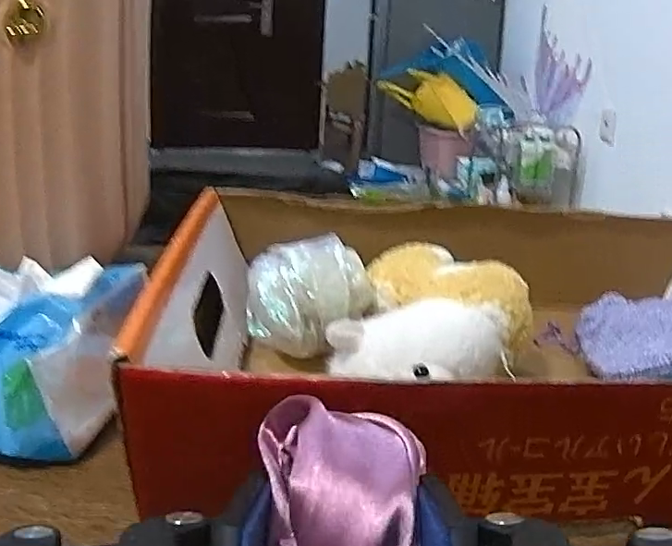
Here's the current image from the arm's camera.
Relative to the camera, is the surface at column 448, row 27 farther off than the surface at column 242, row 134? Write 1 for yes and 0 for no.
0
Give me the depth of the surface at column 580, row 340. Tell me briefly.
36 cm.
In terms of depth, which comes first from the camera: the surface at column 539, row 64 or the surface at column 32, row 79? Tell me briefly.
The surface at column 32, row 79 is in front.
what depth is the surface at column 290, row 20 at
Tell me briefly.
Roughly 439 cm.
